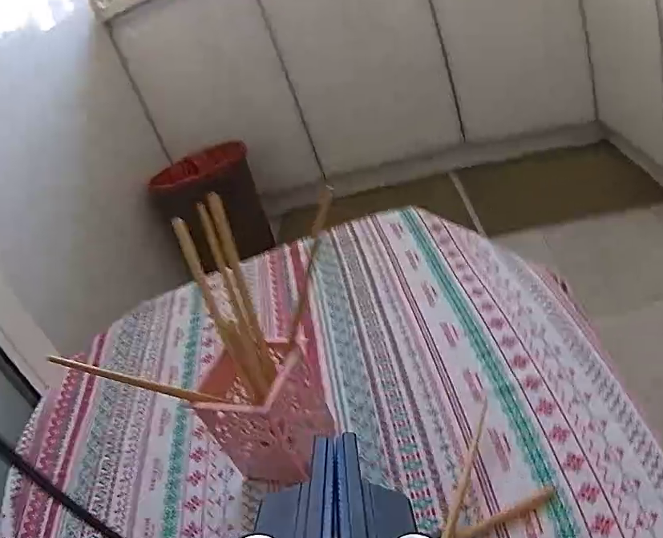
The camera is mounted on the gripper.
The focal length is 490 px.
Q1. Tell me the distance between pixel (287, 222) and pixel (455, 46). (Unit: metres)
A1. 0.667 metres

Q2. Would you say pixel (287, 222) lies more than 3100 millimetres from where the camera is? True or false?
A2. False

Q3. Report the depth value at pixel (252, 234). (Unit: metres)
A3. 1.204 metres

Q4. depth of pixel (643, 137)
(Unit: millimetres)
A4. 976 millimetres

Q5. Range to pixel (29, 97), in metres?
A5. 0.788 metres

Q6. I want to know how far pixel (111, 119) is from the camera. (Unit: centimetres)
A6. 108.5 centimetres

